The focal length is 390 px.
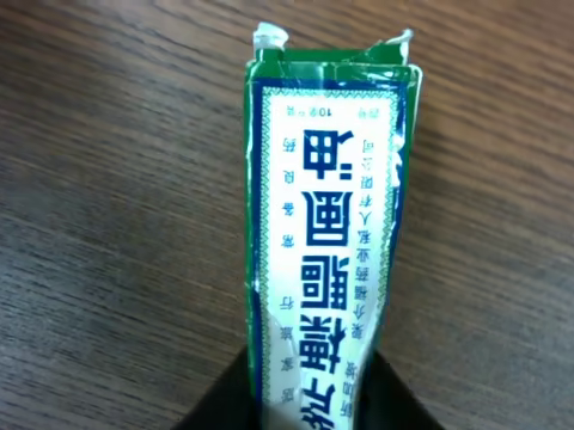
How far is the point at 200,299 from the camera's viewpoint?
0.334ft

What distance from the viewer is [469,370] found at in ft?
0.32

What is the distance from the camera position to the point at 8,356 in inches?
4.20

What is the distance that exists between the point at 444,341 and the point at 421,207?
36 millimetres

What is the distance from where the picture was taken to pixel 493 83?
0.09 metres

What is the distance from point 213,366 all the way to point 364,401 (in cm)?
4.9

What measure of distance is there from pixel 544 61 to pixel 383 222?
68mm

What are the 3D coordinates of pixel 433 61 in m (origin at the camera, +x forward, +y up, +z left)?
(0.093, 0.038, -0.036)

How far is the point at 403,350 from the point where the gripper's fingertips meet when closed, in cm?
2.5

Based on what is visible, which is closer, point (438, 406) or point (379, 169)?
point (379, 169)

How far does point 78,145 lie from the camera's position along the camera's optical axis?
0.10 metres

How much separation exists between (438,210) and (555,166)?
0.03 meters

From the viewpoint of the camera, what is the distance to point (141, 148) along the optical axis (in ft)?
0.33

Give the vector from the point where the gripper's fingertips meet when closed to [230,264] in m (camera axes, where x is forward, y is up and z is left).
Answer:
(0.006, 0.022, 0.020)

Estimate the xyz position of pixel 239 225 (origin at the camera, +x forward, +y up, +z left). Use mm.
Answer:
(99, -3, 12)

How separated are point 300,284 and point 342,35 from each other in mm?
64

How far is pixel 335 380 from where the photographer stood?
67 mm

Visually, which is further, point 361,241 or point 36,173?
point 36,173

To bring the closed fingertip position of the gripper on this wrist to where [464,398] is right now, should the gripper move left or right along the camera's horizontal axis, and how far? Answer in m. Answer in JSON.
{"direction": "right", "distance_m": 0.042}

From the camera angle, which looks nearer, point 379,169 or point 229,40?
point 379,169

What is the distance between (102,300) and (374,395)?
0.243 feet

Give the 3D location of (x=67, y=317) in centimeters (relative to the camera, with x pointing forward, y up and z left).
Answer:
(10.5, -2.7, 5.7)

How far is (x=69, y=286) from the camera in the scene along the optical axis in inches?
4.09

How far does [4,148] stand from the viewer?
0.10 meters
